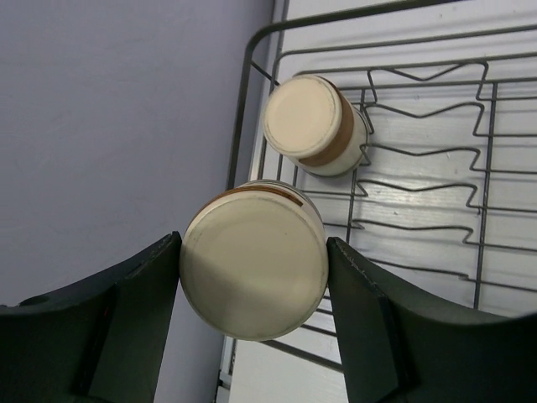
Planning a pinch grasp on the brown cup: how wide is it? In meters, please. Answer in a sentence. Side to side, the width of the brown cup is about 0.059 metres.
